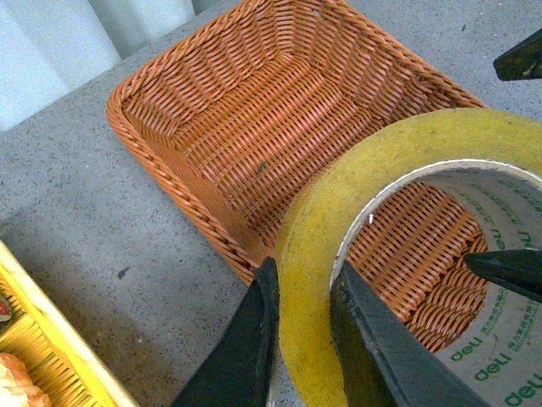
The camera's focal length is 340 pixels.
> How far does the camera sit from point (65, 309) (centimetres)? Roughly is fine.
It's roughly 28 cm from the lens.
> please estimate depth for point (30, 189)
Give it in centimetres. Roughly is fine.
Roughly 32 cm.
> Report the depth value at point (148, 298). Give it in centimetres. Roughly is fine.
28 cm from the camera.
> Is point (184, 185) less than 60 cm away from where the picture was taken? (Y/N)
Y.
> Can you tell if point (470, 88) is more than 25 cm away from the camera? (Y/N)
Y.
